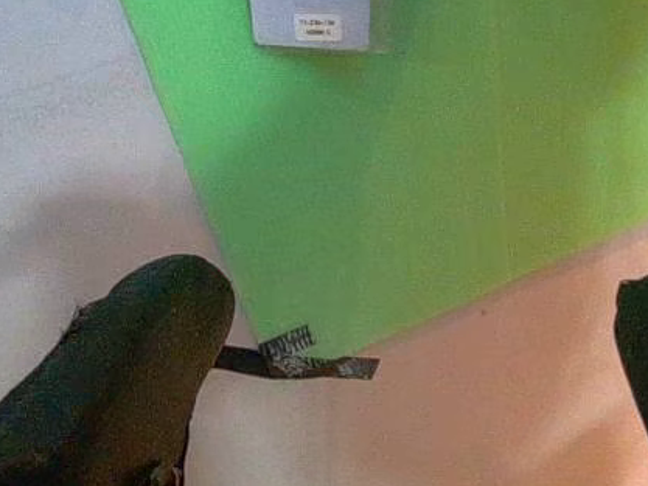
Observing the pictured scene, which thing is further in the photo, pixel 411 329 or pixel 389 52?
pixel 411 329

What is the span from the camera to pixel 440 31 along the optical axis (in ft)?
0.98

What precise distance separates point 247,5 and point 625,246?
314mm

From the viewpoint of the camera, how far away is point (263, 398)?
1.270 feet

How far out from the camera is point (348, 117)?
1.003 ft

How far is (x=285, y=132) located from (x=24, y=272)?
0.14 metres

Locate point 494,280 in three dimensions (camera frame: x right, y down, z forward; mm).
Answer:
(111, 24, 404)

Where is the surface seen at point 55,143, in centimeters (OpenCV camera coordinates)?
(-11.2, -4.2, 27.1)

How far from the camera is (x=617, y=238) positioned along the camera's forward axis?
0.42 metres

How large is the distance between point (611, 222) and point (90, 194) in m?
0.32

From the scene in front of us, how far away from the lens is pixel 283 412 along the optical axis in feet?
1.32

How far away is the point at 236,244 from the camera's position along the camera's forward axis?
32.3cm

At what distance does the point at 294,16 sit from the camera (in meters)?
0.27

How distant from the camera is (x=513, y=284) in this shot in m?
0.41

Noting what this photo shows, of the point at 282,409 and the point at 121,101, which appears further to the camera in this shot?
the point at 282,409

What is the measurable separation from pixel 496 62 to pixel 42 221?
0.754 ft

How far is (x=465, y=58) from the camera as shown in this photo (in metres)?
0.31

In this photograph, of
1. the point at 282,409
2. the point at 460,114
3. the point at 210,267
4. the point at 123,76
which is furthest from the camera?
the point at 282,409

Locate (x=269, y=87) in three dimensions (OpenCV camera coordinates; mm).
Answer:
(-24, -70, 286)

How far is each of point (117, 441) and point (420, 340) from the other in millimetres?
354

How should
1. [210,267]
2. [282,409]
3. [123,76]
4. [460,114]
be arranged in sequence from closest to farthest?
[210,267] < [123,76] < [460,114] < [282,409]

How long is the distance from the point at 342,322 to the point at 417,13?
178 mm
